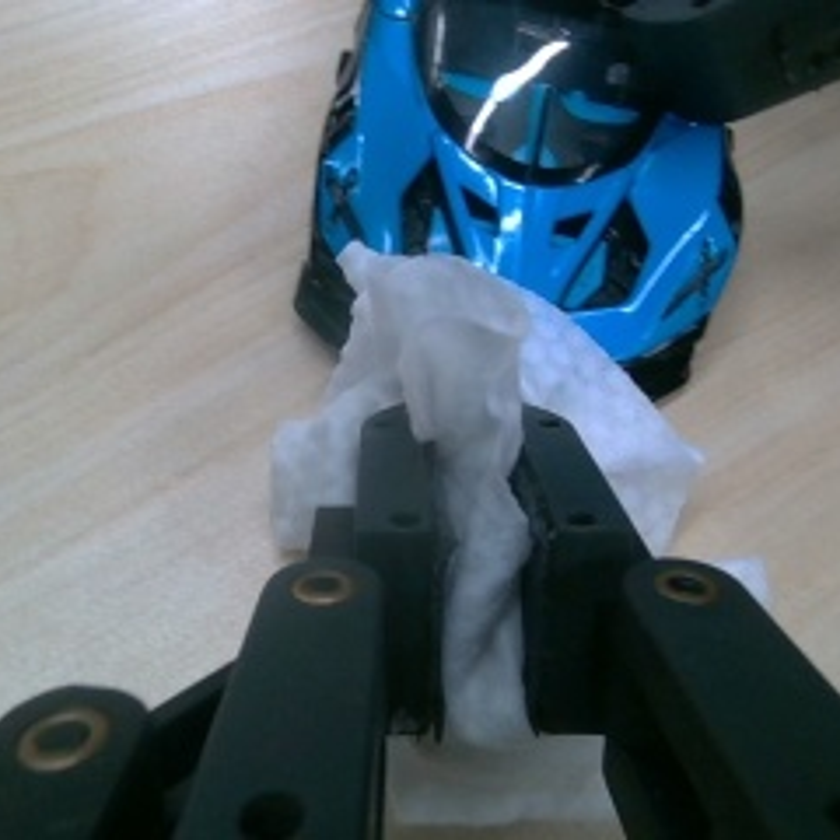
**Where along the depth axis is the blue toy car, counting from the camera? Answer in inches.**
Approximately 4.8in.

